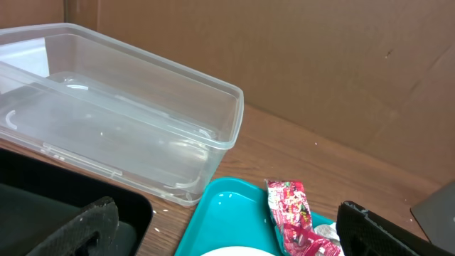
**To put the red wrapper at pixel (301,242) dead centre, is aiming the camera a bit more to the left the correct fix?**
No.

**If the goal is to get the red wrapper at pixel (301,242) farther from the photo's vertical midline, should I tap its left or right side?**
Left.

